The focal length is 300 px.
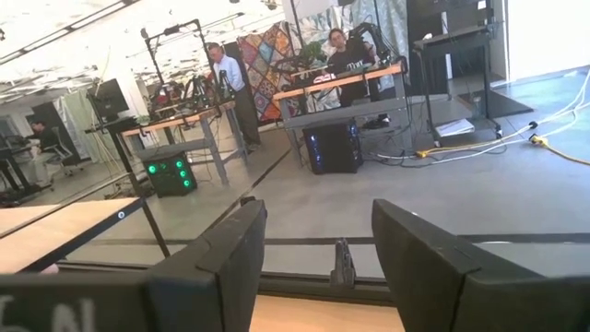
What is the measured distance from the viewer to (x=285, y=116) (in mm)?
3275

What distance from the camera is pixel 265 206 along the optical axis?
2657 mm

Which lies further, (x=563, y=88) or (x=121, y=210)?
(x=563, y=88)

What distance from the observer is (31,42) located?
335.7 centimetres

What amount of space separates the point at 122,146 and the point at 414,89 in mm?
3337

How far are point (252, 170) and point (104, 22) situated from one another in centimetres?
236.3

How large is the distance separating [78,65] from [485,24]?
4.21 meters

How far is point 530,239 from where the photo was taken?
1487 mm

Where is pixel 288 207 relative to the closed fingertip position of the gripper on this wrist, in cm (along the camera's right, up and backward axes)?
(-5.9, -34.4, -244.1)

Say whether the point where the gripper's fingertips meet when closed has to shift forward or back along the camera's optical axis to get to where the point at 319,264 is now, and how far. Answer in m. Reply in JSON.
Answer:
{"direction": "forward", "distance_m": 1.647}

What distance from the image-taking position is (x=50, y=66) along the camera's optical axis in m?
3.47

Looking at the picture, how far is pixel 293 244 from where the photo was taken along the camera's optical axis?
2.01 meters

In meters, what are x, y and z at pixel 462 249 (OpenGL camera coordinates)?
(0.039, -0.020, -0.069)

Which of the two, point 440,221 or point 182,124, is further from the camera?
point 182,124

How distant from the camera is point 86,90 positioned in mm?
3604

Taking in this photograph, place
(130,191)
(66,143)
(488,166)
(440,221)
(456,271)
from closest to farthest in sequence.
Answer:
(456,271) → (440,221) → (488,166) → (130,191) → (66,143)

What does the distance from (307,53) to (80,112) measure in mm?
2895

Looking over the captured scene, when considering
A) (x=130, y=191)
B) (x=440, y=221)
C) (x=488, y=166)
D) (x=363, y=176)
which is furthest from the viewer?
(x=130, y=191)

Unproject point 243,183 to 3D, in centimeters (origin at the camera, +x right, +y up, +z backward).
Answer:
(-55.4, -20.9, -333.9)

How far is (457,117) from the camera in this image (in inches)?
120.87

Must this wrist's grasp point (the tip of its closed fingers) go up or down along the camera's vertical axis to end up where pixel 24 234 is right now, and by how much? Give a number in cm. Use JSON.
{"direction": "down", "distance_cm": 6.4}

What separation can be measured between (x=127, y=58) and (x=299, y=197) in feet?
8.77

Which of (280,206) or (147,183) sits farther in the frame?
(147,183)

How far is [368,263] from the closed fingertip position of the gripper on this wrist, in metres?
1.69

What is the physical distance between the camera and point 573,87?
10.718 feet

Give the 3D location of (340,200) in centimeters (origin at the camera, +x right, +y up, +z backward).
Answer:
(37.6, -29.2, -241.3)

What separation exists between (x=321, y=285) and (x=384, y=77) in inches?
111.16
